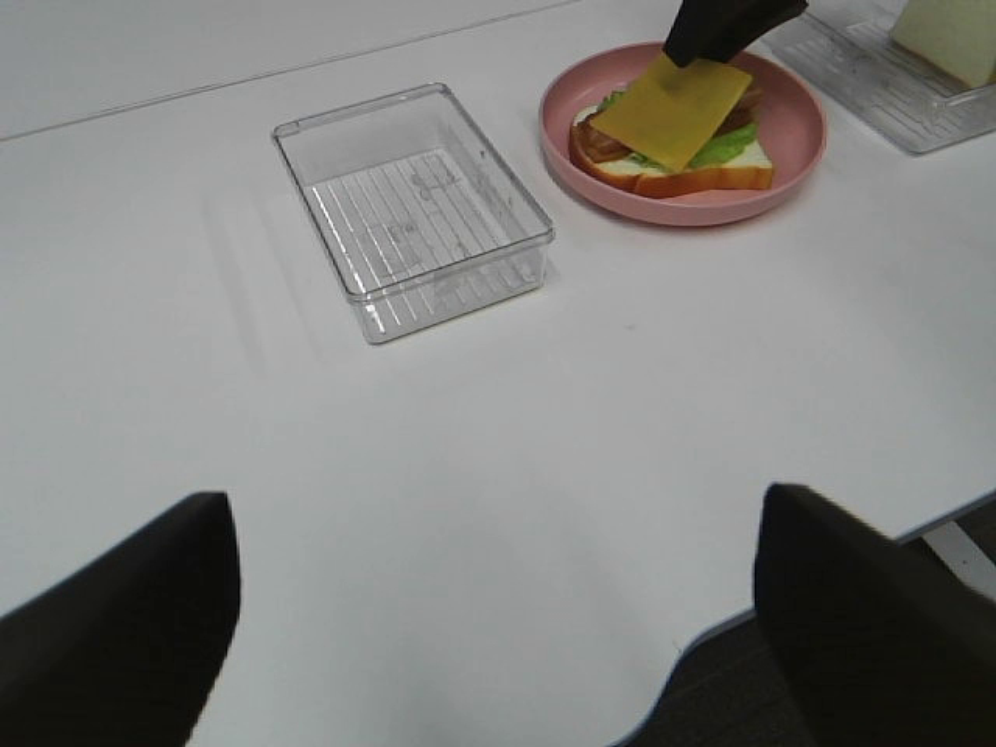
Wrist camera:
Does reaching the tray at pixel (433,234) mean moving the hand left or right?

Left.

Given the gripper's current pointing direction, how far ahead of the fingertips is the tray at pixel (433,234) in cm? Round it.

43 centimeters.

